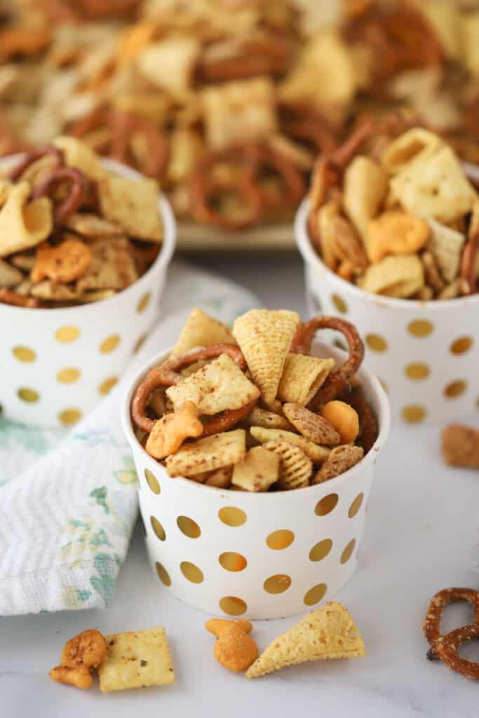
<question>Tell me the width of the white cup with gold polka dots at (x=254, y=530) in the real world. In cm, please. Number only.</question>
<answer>8.9</answer>
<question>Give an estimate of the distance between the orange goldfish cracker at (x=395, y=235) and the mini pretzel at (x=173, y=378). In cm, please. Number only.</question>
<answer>11.1</answer>
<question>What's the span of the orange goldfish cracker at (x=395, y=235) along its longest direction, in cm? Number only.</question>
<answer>2.3</answer>
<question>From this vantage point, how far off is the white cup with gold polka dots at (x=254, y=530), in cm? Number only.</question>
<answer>42.8</answer>
